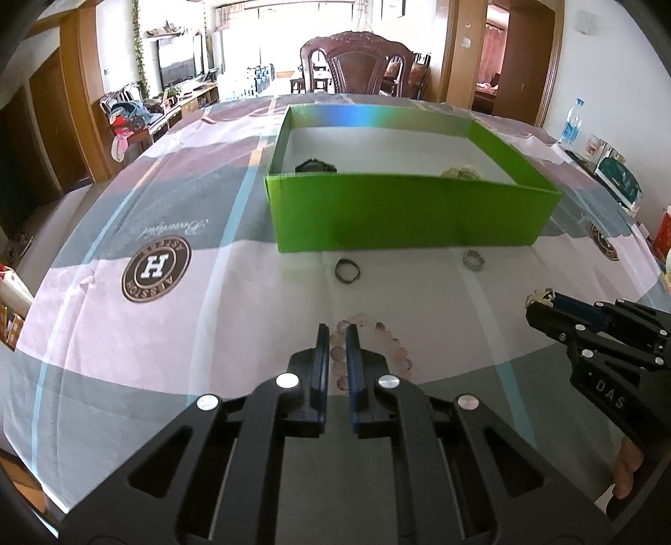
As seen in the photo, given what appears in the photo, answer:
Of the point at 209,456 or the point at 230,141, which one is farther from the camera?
the point at 230,141

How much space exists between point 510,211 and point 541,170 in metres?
0.375

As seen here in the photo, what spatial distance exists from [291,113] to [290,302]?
254 millimetres

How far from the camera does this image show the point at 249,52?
372.8cm

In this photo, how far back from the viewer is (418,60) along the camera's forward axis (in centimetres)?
201.3

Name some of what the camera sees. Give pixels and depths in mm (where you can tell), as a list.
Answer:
- pink bead bracelet (373, 348)
- green box (403, 214): 189 mm
- dark ring (347, 270)

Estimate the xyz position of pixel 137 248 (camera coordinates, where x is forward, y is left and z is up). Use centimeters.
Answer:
(21.6, 21.2, 1.9)

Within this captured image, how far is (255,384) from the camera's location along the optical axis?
0.464ft

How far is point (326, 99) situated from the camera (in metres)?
0.589

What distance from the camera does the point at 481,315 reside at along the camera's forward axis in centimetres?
17.7

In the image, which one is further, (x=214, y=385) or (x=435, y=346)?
(x=435, y=346)

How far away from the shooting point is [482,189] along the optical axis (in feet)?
0.567

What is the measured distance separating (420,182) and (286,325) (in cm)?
13.5

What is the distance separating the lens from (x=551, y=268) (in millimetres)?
210

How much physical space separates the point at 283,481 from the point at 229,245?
191mm

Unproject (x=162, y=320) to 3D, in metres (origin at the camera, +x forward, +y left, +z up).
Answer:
(0.165, 0.135, -0.043)

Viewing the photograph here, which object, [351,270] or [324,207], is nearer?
[324,207]

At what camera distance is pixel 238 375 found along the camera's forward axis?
5.68 inches
